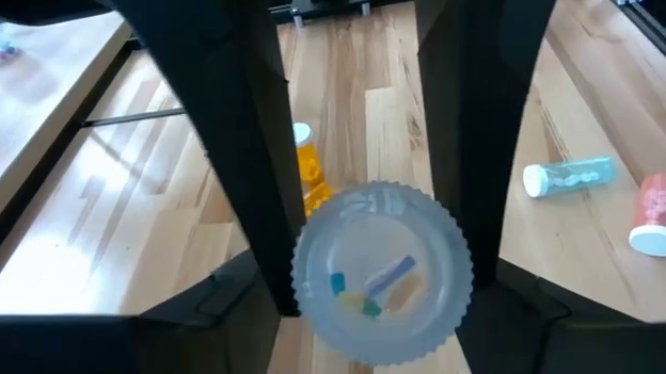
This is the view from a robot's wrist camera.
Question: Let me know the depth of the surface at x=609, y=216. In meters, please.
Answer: 0.269 meters

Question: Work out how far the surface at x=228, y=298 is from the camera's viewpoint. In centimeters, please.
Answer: 6.4 centimeters

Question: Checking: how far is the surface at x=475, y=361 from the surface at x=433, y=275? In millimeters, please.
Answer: 34 millimeters

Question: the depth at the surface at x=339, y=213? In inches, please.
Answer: 2.6 inches

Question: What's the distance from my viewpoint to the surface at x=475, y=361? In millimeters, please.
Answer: 83 millimeters

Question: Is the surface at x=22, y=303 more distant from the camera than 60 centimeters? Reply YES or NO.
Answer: NO

